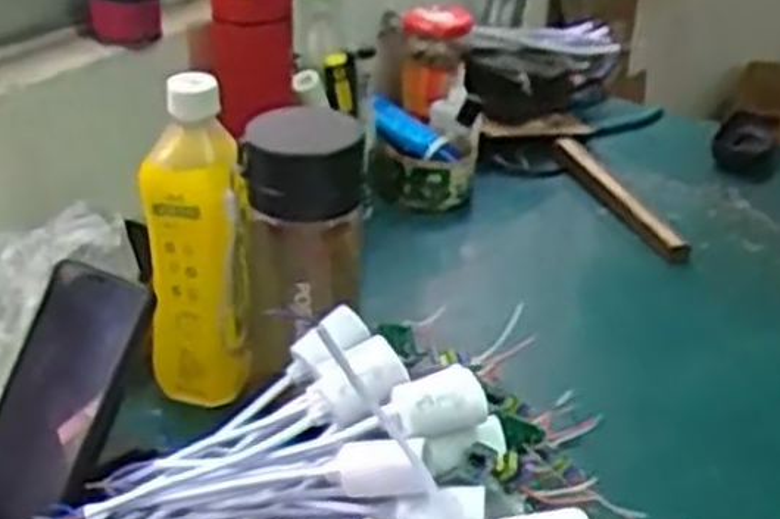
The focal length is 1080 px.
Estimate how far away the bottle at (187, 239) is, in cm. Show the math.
Edge pixels: (183, 71), (210, 408)
Actual size ≈ 21.7 cm
Size in the image = √((210 − 183)² + (408 − 71)²) = 338 px
Distance from the camera = focal length × actual size ÷ size in the image = 1080 × 21.7 ÷ 338 = 69.3 cm
